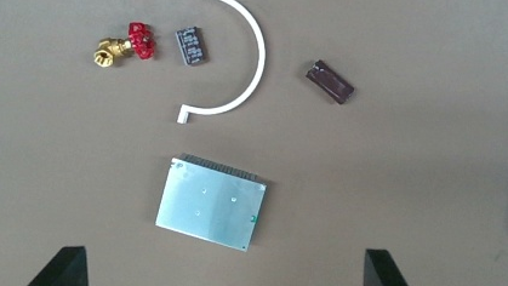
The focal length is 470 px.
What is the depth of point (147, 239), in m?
0.679
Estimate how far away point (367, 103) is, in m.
0.642
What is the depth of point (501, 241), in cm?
65.6
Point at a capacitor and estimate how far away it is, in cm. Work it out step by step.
Position in the image: (326, 84)
Edge pixels: (310, 65), (348, 97)
Apparent size = sqrt((348 - 310)^2 + (97 - 65)^2) = 50 px
Real size ≈ 6.5 cm
Distance from the camera = focal length * real size / apparent size = 470 * 6.5 / 50 = 61.1 cm
